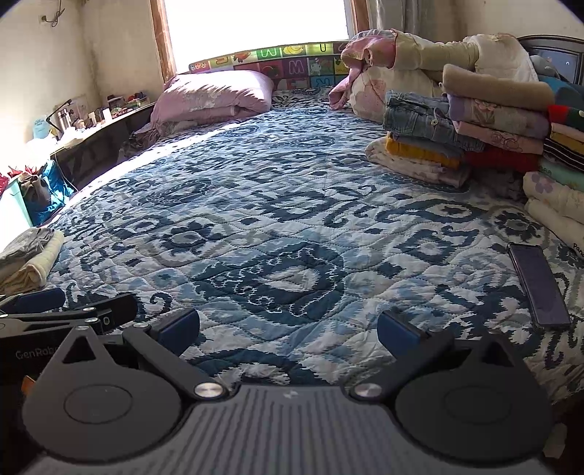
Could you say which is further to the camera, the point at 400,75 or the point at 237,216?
the point at 400,75

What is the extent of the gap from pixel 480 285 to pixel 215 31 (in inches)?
85.78

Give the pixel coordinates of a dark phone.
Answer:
[540, 285]

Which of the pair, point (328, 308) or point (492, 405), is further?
point (328, 308)

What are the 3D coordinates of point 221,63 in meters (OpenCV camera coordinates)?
(-0.480, -1.306, 1.574)

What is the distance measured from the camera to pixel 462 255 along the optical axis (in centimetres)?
34.2

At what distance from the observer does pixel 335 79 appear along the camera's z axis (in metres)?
1.621

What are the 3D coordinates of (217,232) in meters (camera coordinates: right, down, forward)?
(-0.124, -0.025, 0.464)

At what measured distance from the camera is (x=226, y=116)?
131.4 centimetres

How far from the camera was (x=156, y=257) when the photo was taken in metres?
0.427

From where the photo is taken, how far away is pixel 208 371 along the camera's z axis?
0.894 ft

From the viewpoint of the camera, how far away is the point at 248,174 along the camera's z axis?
2.137ft

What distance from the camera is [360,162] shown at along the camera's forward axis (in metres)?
0.649

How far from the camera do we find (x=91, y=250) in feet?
1.583

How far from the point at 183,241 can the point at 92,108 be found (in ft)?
7.542

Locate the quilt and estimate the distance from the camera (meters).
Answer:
(274, 219), 0.477 meters

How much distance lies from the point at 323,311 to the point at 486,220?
1.156 feet

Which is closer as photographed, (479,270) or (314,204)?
(479,270)

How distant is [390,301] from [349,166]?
1.379 feet
